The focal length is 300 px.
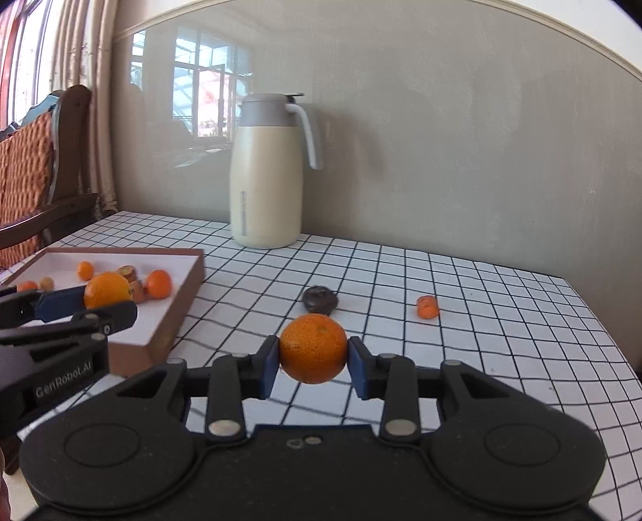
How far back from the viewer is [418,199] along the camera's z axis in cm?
55.3

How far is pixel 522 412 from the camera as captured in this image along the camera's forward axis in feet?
0.18

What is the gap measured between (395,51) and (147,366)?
624 millimetres

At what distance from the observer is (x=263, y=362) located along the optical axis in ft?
0.34

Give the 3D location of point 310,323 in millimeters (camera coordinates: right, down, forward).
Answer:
(-2, 24, 141)

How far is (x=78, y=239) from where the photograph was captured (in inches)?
20.98

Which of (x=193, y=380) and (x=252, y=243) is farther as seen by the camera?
(x=252, y=243)

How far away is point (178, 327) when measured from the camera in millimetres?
312

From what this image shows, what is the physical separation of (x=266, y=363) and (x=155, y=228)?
626mm

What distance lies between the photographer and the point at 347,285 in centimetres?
43.3

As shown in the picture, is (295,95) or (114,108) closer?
(295,95)

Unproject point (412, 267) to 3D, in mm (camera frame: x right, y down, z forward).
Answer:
(168, -10, 500)

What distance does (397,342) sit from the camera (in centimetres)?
32.6

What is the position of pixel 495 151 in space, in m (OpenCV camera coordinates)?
(0.348, -0.234, 0.467)

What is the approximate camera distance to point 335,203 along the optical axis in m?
0.60

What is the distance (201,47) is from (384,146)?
1.619 ft

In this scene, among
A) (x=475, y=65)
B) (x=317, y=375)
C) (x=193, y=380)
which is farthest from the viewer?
(x=475, y=65)

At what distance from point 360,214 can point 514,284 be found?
0.34 metres

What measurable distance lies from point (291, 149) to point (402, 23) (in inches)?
13.67

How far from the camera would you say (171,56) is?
1.764ft

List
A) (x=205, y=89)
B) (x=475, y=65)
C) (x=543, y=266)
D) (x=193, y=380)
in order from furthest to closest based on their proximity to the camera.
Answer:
(x=205, y=89) → (x=543, y=266) → (x=475, y=65) → (x=193, y=380)

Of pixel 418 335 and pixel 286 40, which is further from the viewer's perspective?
pixel 286 40

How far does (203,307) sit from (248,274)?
0.10 metres
